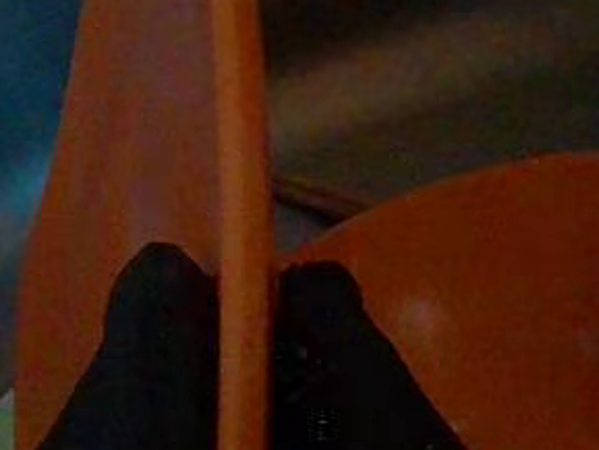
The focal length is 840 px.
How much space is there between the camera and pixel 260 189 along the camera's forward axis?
78 millimetres

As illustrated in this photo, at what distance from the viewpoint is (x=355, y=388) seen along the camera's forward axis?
0.233 ft

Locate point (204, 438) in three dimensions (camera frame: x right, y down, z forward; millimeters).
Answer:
(-8, 18, 68)

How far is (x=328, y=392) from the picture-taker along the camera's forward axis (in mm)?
72

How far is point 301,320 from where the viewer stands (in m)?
0.079

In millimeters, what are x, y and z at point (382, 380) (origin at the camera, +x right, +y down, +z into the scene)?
(7, 13, 73)

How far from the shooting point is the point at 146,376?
0.070 m

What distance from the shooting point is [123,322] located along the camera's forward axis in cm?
7.7

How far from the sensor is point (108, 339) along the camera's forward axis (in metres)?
0.076

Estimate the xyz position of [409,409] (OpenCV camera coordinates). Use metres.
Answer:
(0.009, 0.015, 0.071)

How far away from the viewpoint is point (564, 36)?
0.330 m

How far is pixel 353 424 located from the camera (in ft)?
0.225

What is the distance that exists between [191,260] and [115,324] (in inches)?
0.50
